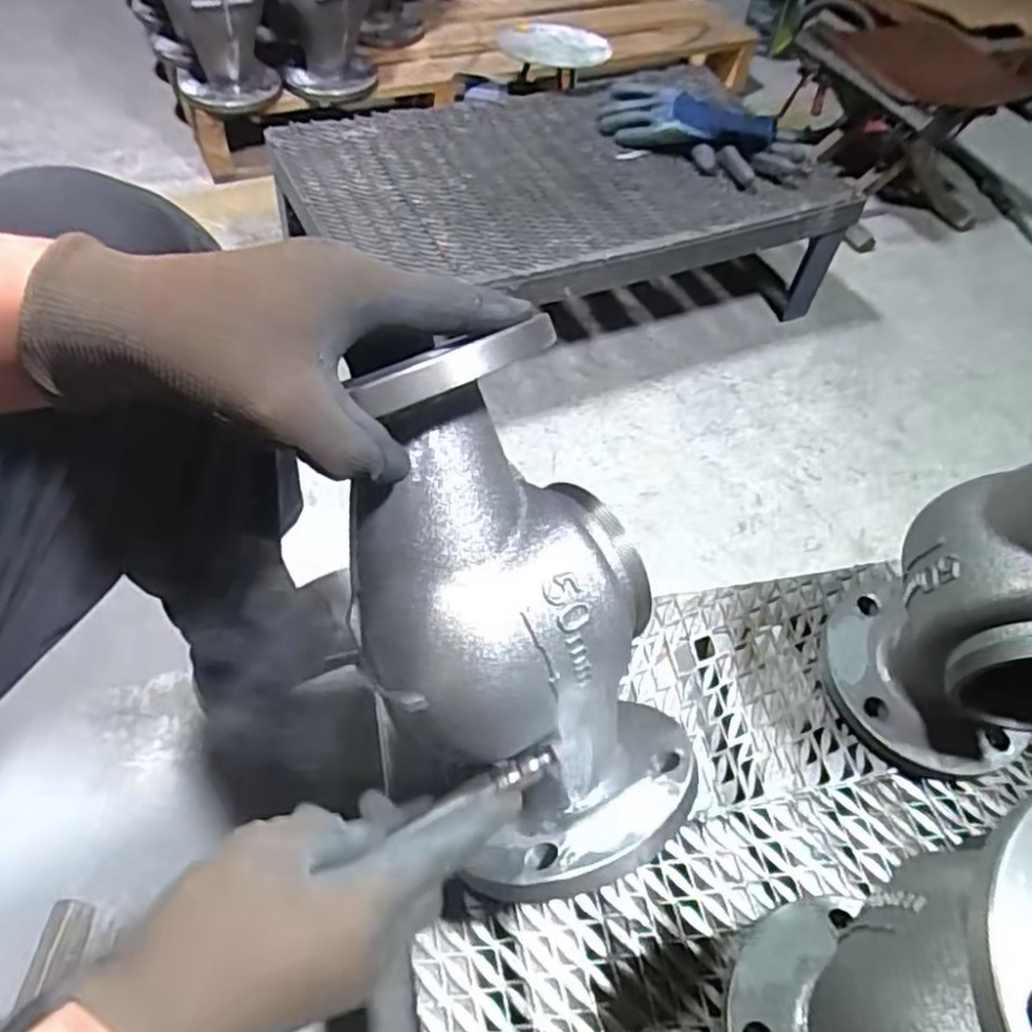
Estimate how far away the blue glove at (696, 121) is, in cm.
101.8
